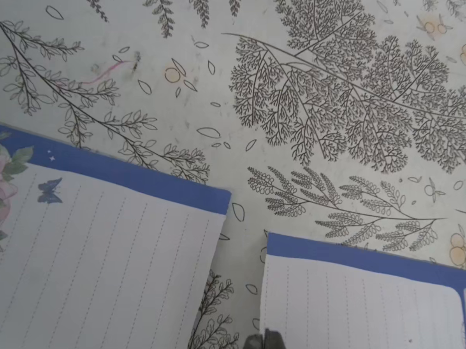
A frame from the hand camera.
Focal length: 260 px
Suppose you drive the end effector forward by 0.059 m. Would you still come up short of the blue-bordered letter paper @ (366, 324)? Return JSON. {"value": false}
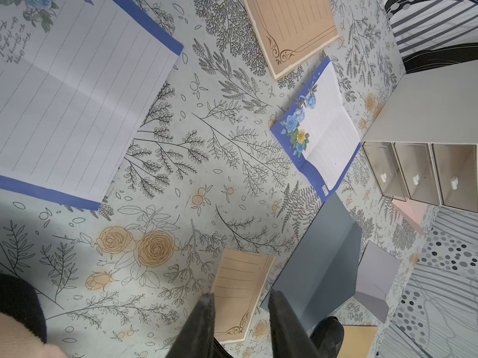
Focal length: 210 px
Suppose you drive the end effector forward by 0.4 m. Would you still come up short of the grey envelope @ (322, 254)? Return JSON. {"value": false}
